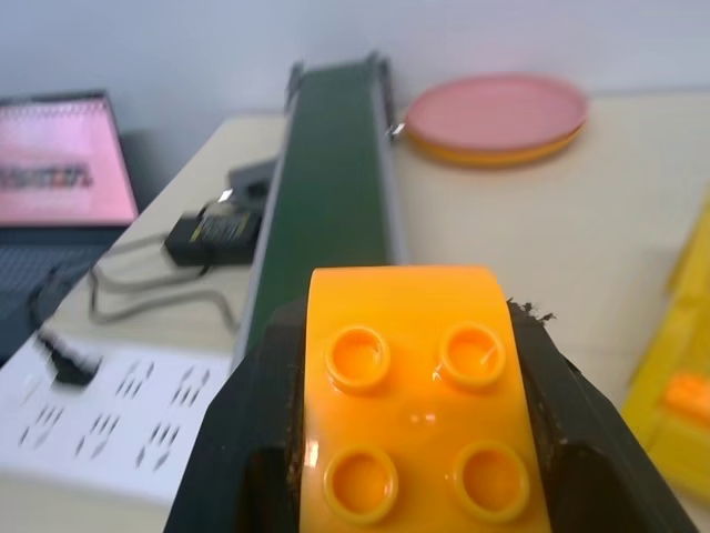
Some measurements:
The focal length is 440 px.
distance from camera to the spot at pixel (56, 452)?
approximately 0.259 m
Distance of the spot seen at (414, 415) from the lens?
approximately 0.066 m
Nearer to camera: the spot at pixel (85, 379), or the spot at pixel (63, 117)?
the spot at pixel (85, 379)
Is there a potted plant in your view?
No, there isn't one.
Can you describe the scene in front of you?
I see a pale tabletop against a light wall, with a long green belt running away from me and round pink and orange plates near the back. On the left are a laptop with a pink screen, some black cables and a white sheet with black markings, and on the right is part of something yellow. My own orange and black gripper fills the bottom of the view.
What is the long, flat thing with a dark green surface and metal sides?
It looks like a small conveyor belt.
